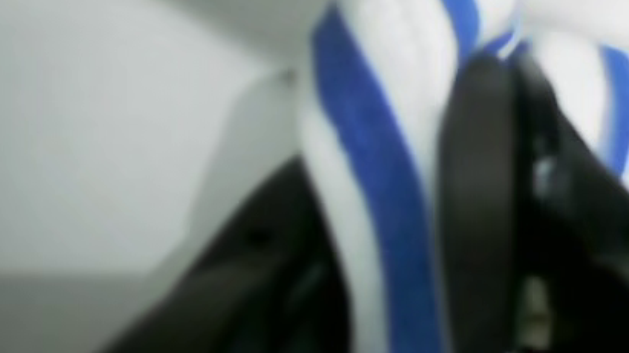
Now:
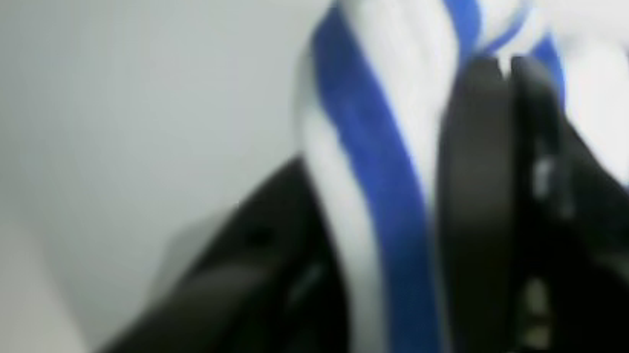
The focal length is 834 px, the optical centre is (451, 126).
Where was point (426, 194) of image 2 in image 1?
moved
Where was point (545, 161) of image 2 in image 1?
on the gripper
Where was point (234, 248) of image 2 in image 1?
on the gripper
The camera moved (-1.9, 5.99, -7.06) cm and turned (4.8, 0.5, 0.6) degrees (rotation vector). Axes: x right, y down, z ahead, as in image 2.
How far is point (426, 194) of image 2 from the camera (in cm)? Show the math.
Match in image 1: it moved, so can't triangulate
Estimated depth ≈ 9.1 cm
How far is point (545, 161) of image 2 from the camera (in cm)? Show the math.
Match in image 1: it moves with the camera, so can't triangulate
Estimated depth ≈ 9.7 cm
